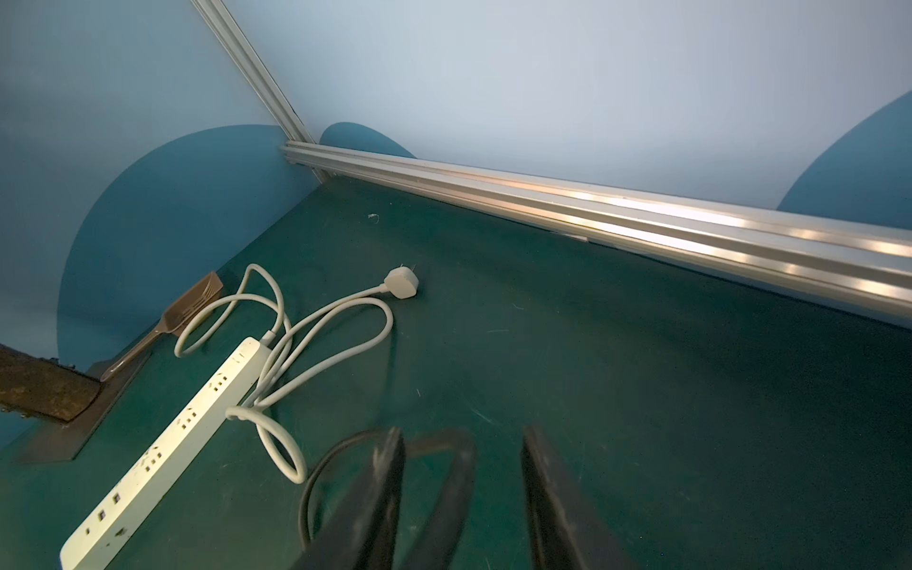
> After swapping the plug located at (400, 281) with the long white power strip located at (90, 549), is the plug located at (400, 281) on the left or right side of the long white power strip located at (90, 549), as seen by the camera?
left
> With zero at the image's left edge, would a horizontal ruler reading at the plug located at (400, 281) exceed one at the long white power strip located at (90, 549)?
yes
> If a loop walks image rows from top to bottom, which of the long white power strip located at (90, 549) or the plug located at (400, 281) does it hit last?
the long white power strip
